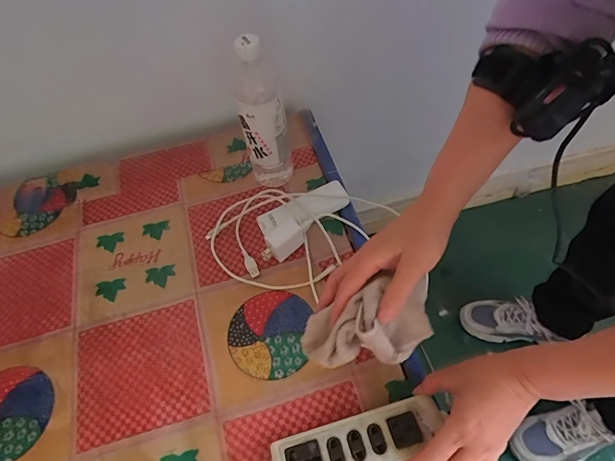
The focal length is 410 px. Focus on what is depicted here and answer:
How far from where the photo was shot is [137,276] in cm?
56.9

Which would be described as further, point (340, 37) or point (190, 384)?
point (340, 37)

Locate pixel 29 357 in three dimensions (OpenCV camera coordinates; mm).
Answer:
(-346, 157, 510)

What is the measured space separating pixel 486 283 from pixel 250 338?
877 millimetres

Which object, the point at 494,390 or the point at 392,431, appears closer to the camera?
the point at 494,390

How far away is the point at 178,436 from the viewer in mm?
447

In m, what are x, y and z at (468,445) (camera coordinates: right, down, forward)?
(0.141, 0.189, 0.360)

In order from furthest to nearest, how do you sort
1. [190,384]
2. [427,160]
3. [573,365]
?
[427,160], [190,384], [573,365]

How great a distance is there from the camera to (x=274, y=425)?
1.461ft

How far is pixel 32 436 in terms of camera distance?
18.14 inches

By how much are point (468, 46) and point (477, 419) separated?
795mm

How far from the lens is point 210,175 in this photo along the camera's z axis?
0.66 meters

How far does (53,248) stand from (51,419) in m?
0.24

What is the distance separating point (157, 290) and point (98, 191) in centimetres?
22.4

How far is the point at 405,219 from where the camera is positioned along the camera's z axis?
0.38 meters

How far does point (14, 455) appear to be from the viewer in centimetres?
45.1

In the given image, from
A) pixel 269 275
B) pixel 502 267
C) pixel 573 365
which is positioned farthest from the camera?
pixel 502 267

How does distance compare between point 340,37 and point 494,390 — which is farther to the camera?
point 340,37

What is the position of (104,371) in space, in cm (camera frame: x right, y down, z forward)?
(-24.4, 17.0, 49.4)

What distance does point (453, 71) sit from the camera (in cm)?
90.1

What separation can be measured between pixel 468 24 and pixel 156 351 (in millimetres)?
854

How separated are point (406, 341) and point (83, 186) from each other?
1.853 ft

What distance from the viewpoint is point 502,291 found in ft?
3.81
